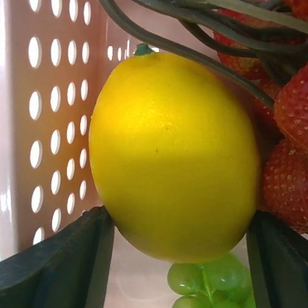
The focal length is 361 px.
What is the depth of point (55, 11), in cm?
10.4
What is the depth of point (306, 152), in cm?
10.4
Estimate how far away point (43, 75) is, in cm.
10.2
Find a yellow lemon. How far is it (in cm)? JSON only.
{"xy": [174, 151], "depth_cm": 11.3}
